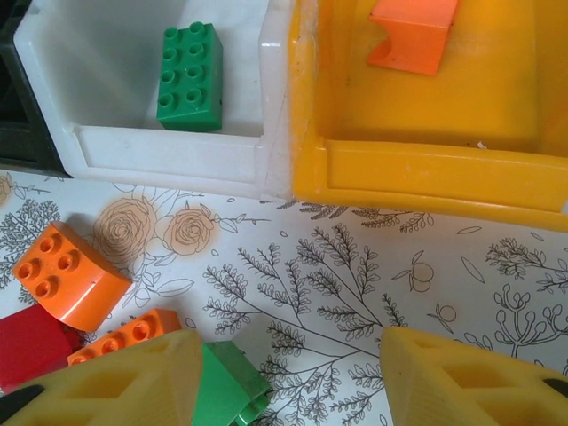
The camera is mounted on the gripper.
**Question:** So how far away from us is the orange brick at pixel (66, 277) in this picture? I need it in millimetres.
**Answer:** 172 mm

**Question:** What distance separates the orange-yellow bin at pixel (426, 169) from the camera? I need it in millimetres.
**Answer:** 130 mm

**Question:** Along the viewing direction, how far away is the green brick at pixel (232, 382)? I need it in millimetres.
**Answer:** 130 mm

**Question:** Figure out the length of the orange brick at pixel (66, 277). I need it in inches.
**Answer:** 2.2 in

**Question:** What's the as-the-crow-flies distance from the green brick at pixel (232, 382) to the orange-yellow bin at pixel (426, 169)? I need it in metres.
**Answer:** 0.108 m

